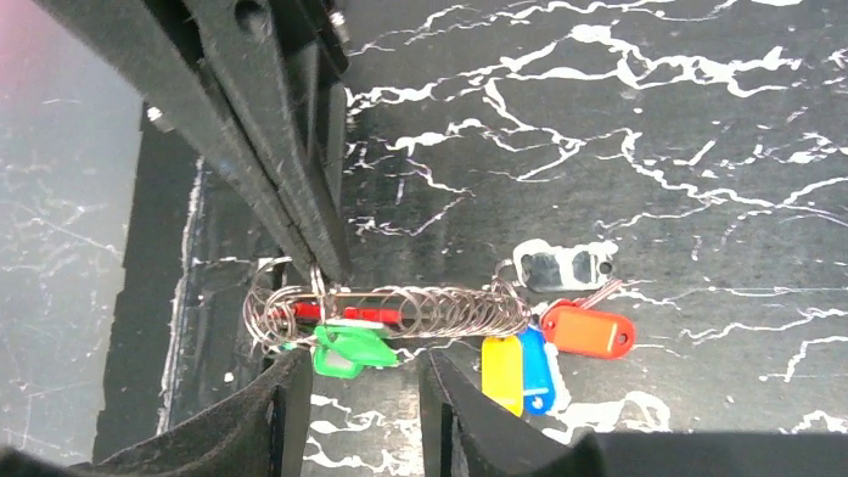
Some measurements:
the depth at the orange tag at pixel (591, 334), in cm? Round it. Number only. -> 25
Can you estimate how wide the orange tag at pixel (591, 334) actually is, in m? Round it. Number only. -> 0.02
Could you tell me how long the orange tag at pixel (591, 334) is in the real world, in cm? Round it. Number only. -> 5
